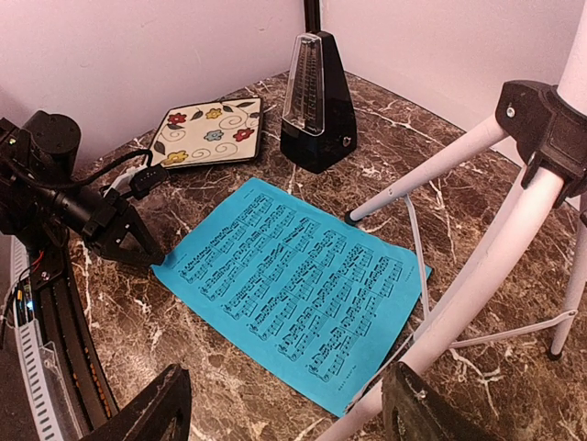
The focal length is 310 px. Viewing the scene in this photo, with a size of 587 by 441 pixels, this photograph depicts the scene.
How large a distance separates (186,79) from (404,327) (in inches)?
25.62

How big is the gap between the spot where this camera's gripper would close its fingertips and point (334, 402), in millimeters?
219

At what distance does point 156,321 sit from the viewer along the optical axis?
0.339 m

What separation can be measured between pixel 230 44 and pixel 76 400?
2.437 feet

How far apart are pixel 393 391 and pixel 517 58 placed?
569 millimetres

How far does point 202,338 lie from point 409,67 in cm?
64.0

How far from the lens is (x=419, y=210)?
41.5cm

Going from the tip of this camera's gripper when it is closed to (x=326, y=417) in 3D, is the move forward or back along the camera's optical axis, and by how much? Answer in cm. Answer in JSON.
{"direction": "forward", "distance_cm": 16.8}

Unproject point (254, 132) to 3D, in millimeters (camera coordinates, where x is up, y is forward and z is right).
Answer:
(154, 533, -53)

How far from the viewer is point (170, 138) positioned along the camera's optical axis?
1.848 feet

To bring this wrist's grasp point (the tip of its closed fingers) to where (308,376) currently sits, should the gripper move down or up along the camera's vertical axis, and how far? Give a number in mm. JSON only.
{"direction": "down", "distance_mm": 103}

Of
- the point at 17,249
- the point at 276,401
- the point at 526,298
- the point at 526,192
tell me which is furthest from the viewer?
the point at 17,249

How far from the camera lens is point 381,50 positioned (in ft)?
2.046

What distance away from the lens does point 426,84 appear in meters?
0.574

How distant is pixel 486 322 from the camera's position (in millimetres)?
301

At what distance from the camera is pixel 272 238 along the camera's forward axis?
40.5cm

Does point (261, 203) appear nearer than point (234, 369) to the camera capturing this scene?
No

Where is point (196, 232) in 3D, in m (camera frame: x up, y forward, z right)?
(-0.016, 0.420, -0.121)

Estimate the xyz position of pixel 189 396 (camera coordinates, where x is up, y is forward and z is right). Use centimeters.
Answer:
(-6.1, 9.5, -3.3)

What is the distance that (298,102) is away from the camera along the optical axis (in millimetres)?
433

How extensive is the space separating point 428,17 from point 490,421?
653mm

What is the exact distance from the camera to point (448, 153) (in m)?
0.163

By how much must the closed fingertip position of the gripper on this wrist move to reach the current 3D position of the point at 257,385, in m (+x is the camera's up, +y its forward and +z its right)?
(-0.113, 0.194, -0.028)

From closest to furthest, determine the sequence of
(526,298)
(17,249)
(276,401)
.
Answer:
(276,401)
(526,298)
(17,249)

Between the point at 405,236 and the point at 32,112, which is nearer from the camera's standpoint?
the point at 405,236

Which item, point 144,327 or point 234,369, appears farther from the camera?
point 144,327

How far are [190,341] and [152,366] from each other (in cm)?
5.3
